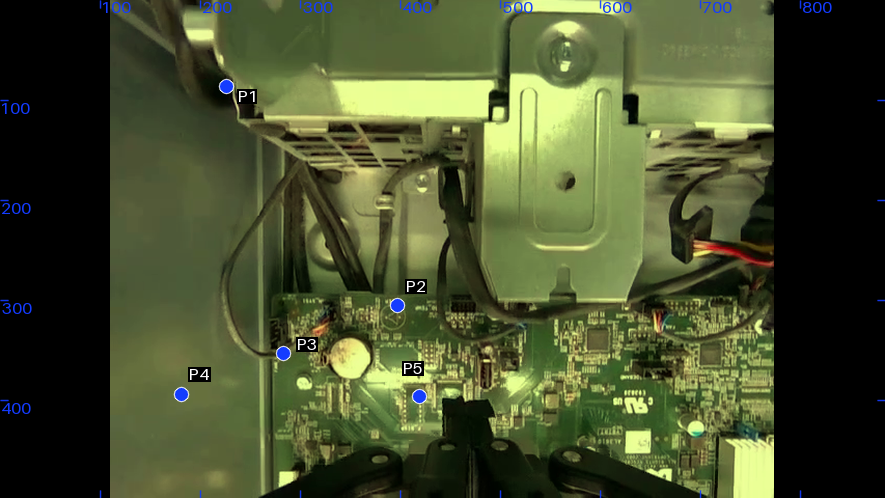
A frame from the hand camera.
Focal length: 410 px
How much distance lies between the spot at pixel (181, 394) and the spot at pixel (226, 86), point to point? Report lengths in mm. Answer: Around 107 mm.
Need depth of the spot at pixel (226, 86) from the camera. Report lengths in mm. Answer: About 143 mm.
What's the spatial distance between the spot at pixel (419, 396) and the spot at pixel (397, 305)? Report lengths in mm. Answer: Approximately 47 mm.
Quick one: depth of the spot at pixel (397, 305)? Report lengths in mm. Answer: I'd say 203 mm.
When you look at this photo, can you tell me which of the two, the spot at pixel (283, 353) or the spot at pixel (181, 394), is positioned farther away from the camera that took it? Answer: I think the spot at pixel (283, 353).
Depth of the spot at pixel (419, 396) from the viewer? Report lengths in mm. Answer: 205 mm.
